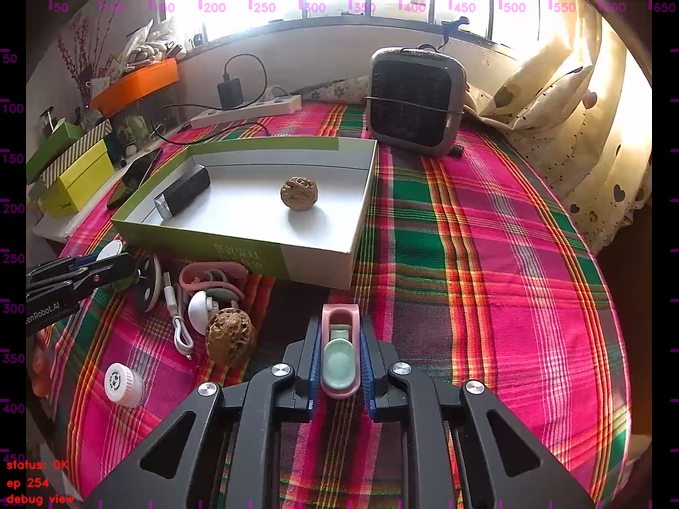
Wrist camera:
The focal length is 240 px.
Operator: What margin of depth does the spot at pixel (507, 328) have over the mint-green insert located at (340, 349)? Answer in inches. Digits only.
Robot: 0.8
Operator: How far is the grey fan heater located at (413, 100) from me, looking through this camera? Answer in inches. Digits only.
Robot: 8.5
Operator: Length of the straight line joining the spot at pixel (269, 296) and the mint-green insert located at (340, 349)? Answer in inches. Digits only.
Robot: 2.5
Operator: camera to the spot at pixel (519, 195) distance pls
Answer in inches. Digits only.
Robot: 8.7
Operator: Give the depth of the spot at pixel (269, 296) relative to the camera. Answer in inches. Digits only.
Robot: 5.8
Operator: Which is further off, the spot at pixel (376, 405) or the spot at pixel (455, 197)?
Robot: spot at pixel (455, 197)
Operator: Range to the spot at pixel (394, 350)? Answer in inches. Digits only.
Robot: 3.7
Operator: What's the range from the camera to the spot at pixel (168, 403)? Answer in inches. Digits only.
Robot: 3.9
